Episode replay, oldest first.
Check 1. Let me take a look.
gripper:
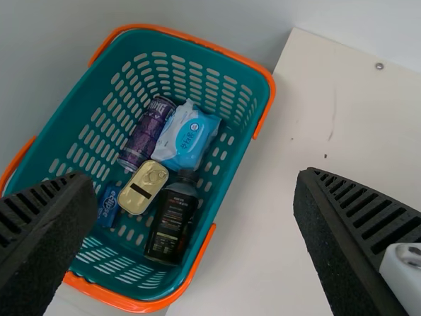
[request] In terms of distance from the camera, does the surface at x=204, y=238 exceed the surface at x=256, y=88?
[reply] No.
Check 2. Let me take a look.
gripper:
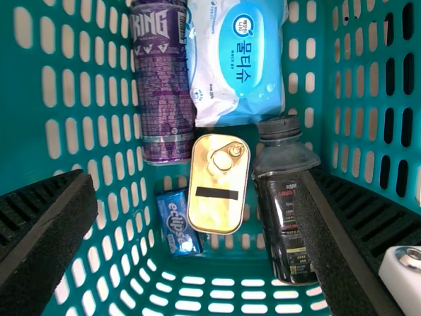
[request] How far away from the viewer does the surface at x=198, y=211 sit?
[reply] 28 cm.
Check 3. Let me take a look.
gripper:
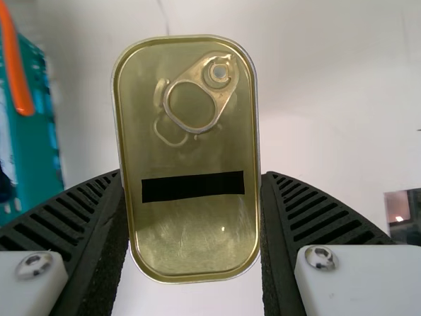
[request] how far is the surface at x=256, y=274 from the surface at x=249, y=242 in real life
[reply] 18 cm.
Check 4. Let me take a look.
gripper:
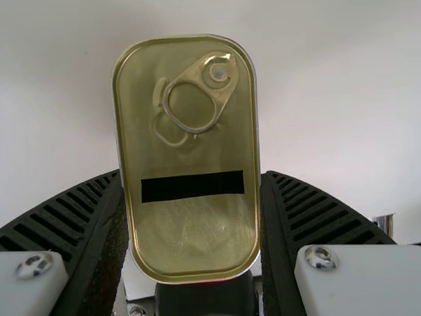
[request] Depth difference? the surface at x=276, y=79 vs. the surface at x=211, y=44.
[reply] 13 cm.
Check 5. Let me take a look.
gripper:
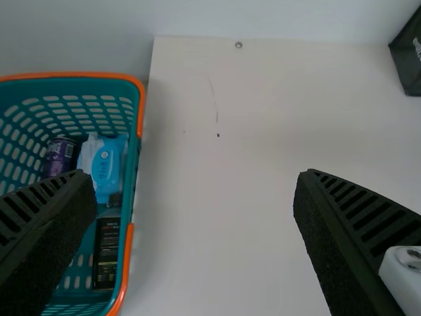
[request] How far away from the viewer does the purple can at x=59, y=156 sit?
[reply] 53 cm.
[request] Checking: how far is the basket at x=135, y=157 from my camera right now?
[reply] 38 cm.
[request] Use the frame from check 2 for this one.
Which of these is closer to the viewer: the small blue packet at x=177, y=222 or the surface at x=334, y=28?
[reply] The surface at x=334, y=28.
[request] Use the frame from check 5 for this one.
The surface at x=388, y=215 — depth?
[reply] 8 cm.
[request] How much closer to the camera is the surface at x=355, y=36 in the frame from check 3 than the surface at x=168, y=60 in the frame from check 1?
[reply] 23 cm.
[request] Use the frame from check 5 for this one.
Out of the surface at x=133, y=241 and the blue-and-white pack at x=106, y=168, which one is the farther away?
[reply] The blue-and-white pack at x=106, y=168.
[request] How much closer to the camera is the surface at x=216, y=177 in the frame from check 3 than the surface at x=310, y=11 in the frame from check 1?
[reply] 35 cm.
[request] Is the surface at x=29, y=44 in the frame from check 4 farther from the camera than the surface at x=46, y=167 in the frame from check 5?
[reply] No.
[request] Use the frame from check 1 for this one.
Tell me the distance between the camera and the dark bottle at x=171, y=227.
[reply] 46 cm.
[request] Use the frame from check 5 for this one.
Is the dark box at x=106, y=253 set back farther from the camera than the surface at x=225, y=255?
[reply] Yes.
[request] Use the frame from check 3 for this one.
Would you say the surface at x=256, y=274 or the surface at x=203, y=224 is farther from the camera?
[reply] The surface at x=256, y=274.
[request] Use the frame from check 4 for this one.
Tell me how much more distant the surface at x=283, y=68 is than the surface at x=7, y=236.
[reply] 15 cm.
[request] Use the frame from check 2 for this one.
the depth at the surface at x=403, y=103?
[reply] 18 cm.
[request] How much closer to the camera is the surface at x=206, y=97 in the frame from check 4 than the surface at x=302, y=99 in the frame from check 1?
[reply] 35 cm.
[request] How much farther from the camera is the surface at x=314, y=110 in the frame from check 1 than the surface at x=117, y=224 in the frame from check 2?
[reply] 19 cm.
